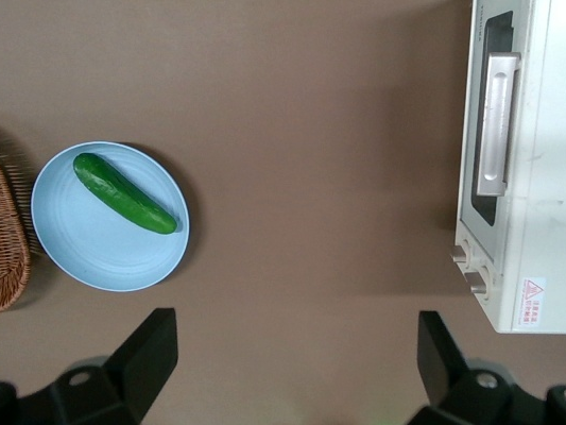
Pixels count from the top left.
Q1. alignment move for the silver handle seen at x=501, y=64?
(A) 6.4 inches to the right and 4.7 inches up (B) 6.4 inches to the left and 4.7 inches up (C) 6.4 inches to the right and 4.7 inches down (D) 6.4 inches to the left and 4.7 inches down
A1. A

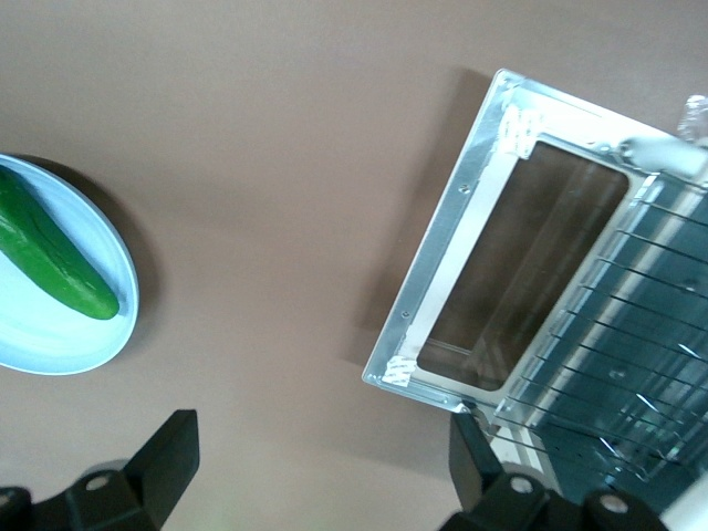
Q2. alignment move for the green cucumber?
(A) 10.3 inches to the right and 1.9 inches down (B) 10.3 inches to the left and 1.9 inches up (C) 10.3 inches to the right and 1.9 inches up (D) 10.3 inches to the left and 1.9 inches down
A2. B

